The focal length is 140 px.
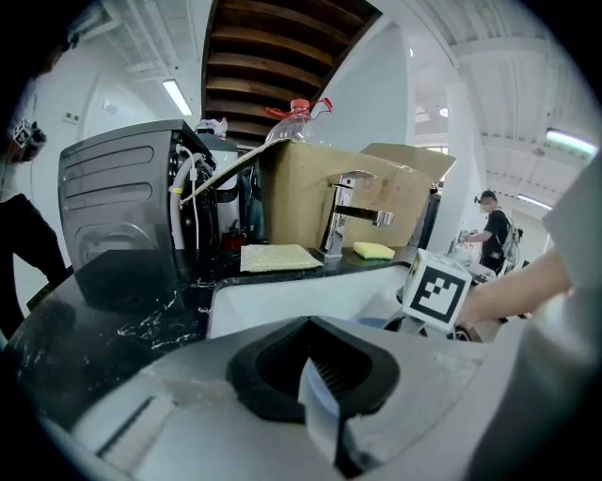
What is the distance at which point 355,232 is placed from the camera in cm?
38.0

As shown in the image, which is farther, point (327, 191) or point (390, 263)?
point (390, 263)

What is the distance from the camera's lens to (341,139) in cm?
109.0

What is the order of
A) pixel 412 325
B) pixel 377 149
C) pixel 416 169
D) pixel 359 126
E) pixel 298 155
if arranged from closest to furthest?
pixel 412 325 < pixel 298 155 < pixel 416 169 < pixel 377 149 < pixel 359 126

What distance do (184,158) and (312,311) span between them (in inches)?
21.39

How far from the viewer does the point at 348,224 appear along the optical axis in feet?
1.175

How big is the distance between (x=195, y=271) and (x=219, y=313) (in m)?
0.073

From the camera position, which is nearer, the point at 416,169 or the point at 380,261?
the point at 380,261

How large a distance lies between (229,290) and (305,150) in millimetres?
281

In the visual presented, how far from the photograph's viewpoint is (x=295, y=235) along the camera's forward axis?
33.5 centimetres

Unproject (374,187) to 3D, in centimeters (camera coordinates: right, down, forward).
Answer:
(18.3, -14.3, 32.8)

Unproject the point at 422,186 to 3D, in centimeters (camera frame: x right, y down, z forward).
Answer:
(41.1, -19.5, 38.5)

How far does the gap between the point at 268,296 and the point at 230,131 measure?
2.126m

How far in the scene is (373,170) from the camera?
30.4cm

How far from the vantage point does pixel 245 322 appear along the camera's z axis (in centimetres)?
19.9

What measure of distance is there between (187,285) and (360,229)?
1.304 ft

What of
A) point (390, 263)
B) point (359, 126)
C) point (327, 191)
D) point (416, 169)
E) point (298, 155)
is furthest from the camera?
point (359, 126)

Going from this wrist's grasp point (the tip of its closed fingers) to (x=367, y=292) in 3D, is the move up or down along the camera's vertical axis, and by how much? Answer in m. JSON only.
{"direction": "down", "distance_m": 0.065}

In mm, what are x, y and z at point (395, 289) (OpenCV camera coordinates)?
(248, 127, 333)

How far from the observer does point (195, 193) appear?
0.199 meters

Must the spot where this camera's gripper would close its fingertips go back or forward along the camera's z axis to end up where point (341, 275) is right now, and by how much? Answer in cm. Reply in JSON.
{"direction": "forward", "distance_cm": 15.6}

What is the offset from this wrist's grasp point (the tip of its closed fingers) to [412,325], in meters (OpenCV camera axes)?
(0.136, 0.057, 0.035)

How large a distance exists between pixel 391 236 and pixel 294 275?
0.409 meters

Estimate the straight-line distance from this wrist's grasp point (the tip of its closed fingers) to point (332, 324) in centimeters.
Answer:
2.7

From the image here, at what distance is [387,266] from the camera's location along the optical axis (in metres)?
0.317

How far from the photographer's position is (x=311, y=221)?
1.055ft
